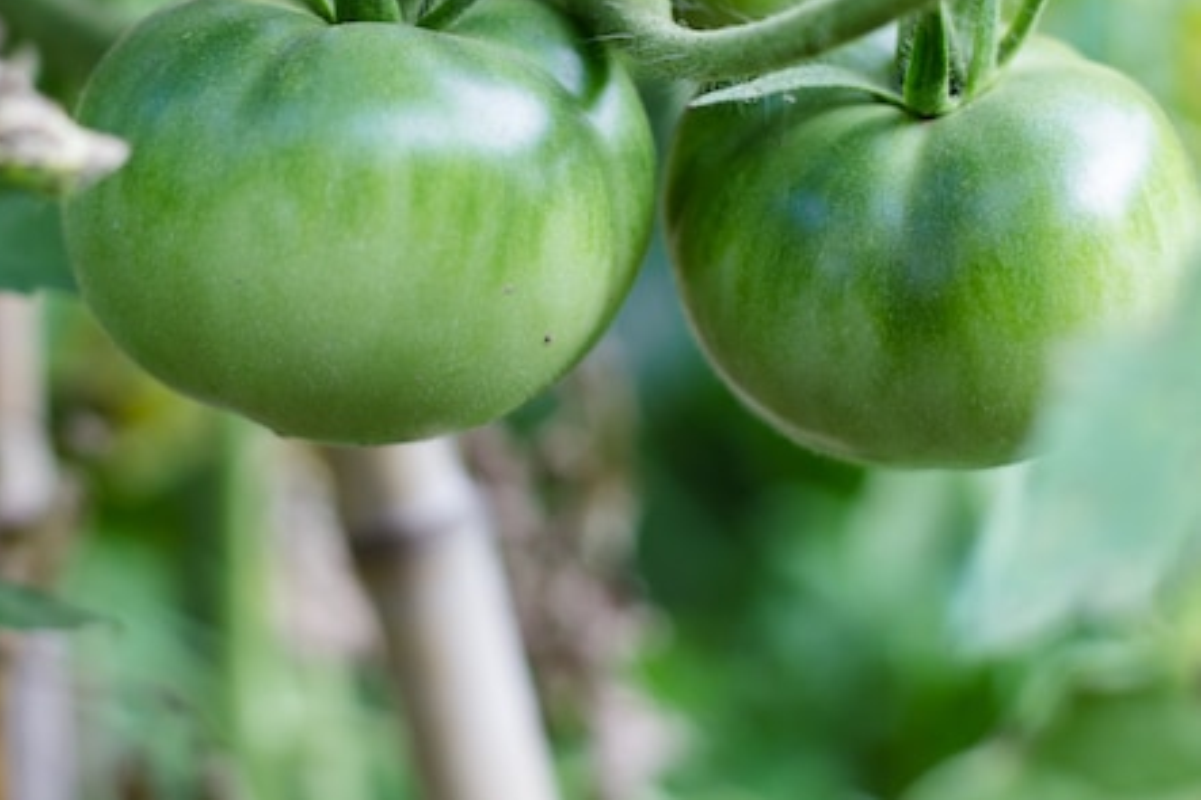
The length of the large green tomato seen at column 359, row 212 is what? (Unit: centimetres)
7.3
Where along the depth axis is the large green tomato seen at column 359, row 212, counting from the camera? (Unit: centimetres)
39.0
